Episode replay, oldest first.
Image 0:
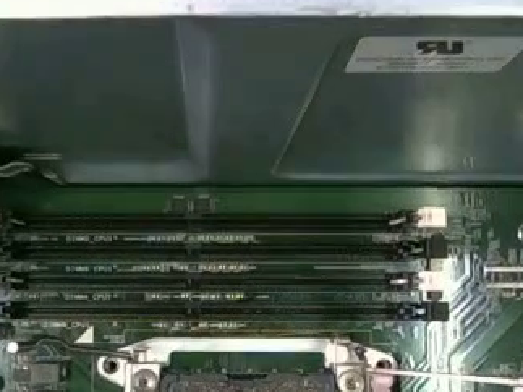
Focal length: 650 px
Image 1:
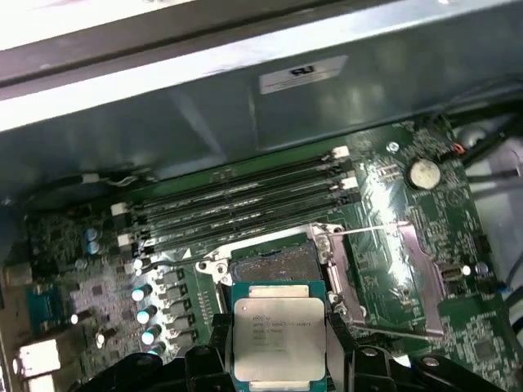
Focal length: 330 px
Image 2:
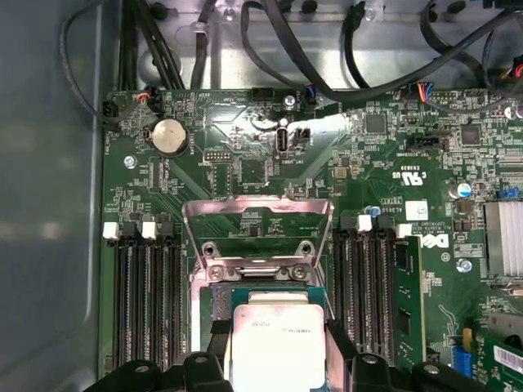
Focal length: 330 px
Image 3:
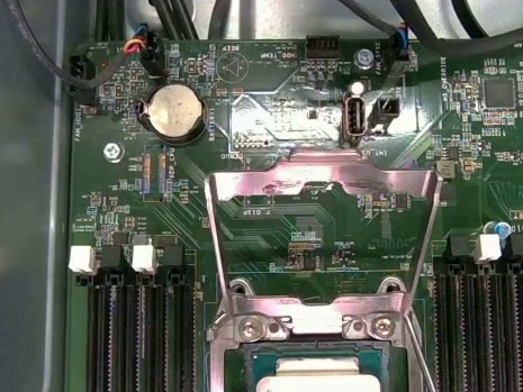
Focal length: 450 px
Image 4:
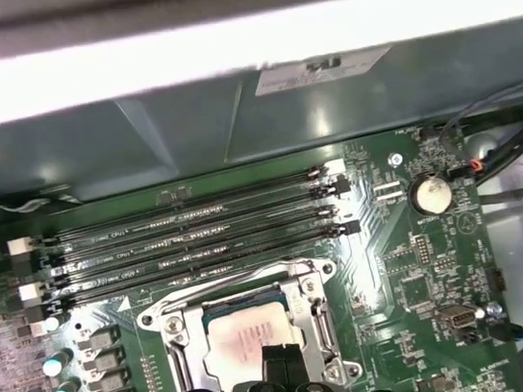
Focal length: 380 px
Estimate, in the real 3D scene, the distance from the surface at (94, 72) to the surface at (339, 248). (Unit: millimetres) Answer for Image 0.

The surface at (94, 72) and the surface at (339, 248) are 119 mm apart.

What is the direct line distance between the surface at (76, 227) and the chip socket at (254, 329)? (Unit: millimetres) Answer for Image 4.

Between the surface at (76, 227) and the chip socket at (254, 329), the distance is 99 mm.

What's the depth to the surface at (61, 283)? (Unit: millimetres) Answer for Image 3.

From where the picture was taken, the surface at (61, 283) is about 163 mm away.

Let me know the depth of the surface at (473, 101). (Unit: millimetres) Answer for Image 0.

The distance from the camera to the surface at (473, 101) is 153 mm.

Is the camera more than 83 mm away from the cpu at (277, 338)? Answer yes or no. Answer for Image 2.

yes

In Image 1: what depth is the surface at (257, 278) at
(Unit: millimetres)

Looking through the camera, the surface at (257, 278) is about 215 mm away.

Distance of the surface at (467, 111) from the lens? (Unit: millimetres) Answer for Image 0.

Looking through the camera, the surface at (467, 111) is about 160 mm away.

